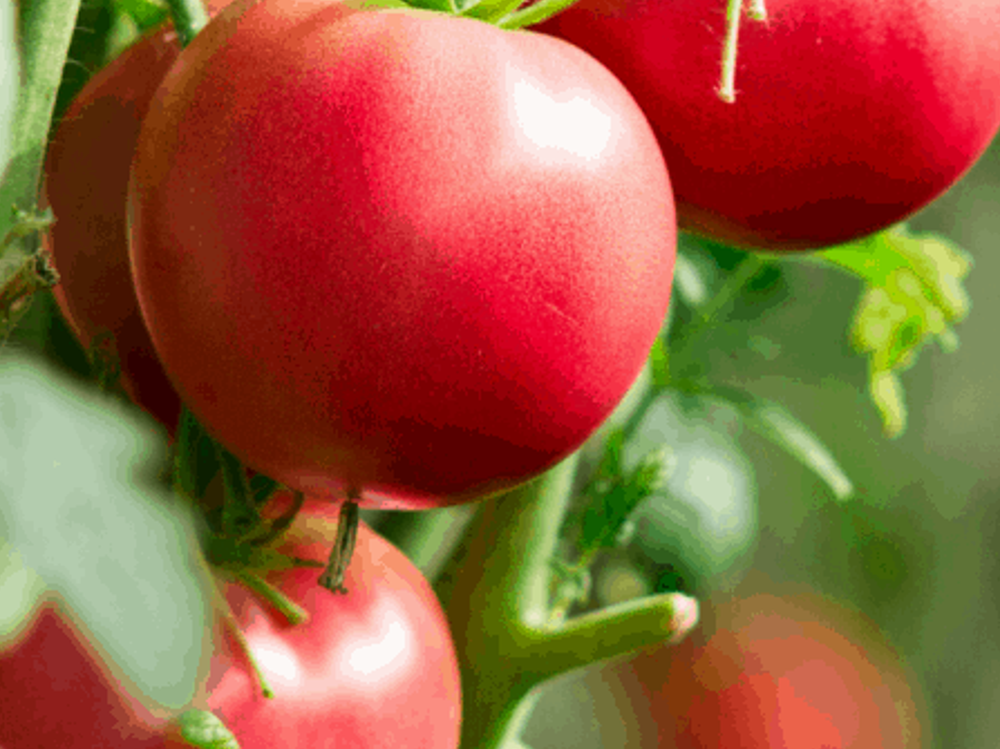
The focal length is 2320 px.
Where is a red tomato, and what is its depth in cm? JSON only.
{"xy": [394, 244], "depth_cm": 30.1}
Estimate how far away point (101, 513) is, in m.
0.224
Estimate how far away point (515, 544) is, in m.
0.419
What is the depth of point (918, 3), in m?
0.348
